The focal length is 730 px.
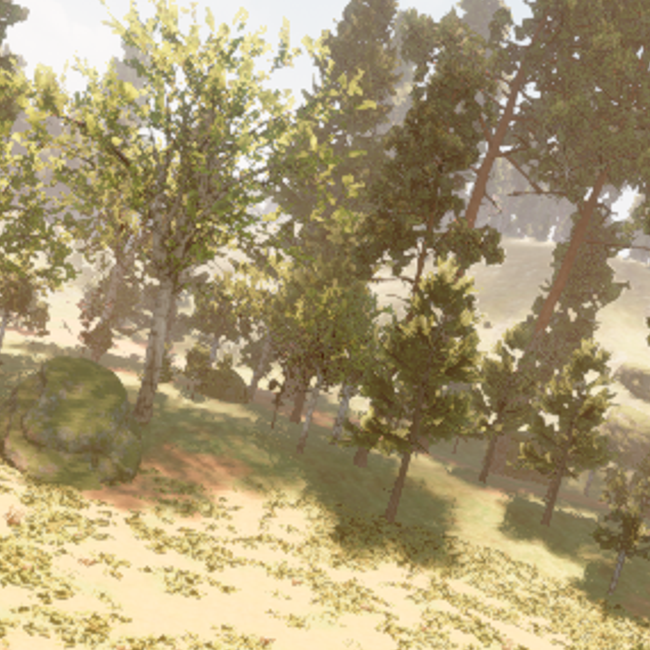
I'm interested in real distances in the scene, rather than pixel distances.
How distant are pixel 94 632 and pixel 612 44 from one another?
1903 inches

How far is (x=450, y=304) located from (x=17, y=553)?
2596cm

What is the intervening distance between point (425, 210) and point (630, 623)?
24084 millimetres

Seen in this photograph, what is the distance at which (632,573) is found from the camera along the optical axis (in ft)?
126

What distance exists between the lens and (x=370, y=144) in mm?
69422

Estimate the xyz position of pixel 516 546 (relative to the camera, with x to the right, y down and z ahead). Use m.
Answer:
(10.65, 12.29, 38.28)

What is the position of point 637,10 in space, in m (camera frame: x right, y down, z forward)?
(23.68, -23.50, 54.63)

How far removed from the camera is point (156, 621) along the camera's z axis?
22612 mm

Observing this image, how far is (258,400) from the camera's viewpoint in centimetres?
6466

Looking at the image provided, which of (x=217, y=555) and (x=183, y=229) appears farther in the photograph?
(x=183, y=229)

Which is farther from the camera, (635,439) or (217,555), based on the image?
(635,439)

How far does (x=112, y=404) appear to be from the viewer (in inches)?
1495

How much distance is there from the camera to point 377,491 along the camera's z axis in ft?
138

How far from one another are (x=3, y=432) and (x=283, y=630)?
18661 mm

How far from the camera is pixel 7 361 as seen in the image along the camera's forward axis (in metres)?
53.2

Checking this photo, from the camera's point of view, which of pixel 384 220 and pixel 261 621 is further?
pixel 384 220

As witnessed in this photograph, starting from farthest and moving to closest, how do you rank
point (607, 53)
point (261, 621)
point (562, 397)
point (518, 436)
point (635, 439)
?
point (635, 439)
point (518, 436)
point (607, 53)
point (562, 397)
point (261, 621)

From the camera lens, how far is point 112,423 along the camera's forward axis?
37.2 m

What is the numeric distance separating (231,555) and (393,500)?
10895 millimetres

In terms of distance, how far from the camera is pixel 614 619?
1295 inches

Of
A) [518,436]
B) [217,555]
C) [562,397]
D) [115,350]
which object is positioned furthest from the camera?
[115,350]

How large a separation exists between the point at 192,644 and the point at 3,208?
1100 inches

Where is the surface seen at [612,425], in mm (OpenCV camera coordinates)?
(28176, 9774, 67274)
